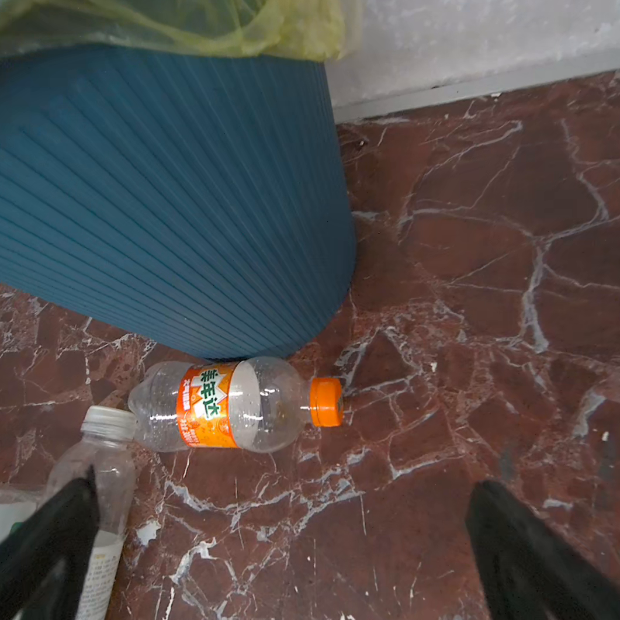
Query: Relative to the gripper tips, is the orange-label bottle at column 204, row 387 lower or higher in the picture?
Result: higher
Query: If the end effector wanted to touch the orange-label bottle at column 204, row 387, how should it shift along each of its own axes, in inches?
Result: left: 1.9 / down: 4.1 / forward: 6.0
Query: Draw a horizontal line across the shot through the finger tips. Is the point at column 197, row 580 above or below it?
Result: below
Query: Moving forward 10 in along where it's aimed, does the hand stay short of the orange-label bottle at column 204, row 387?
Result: no
